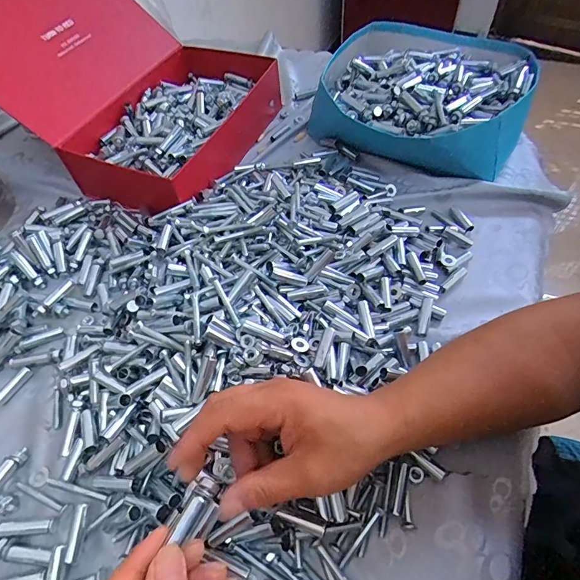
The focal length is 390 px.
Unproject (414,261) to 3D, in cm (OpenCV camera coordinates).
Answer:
(13.9, -3.2, 43.1)

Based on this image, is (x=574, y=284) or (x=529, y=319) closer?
(x=529, y=319)

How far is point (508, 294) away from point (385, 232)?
5.85 inches

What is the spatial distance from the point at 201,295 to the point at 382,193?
0.926 ft

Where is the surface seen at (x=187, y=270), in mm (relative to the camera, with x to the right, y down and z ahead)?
(-103, -20, 390)

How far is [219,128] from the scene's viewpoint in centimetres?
50.6

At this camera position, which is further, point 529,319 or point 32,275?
point 32,275

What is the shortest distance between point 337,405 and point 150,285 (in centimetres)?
22.6

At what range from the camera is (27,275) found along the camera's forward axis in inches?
17.80

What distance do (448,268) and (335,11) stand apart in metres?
1.837

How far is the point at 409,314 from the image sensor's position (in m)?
0.406

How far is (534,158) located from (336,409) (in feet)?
1.625

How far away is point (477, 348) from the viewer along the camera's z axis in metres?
0.319

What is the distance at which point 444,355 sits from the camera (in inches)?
12.91

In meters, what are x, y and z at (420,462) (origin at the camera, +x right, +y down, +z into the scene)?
(0.109, 0.144, 0.324)

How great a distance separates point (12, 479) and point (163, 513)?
0.151 m

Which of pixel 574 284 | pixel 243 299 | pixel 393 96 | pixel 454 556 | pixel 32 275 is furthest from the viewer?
pixel 574 284

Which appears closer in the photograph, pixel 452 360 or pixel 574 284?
pixel 452 360

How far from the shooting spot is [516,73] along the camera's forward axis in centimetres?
52.5

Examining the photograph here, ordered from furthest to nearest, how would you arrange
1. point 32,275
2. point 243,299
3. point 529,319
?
point 32,275 > point 243,299 > point 529,319

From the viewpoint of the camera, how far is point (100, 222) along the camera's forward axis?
0.507m

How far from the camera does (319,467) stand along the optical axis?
9.69 inches

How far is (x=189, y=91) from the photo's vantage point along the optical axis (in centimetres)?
58.7
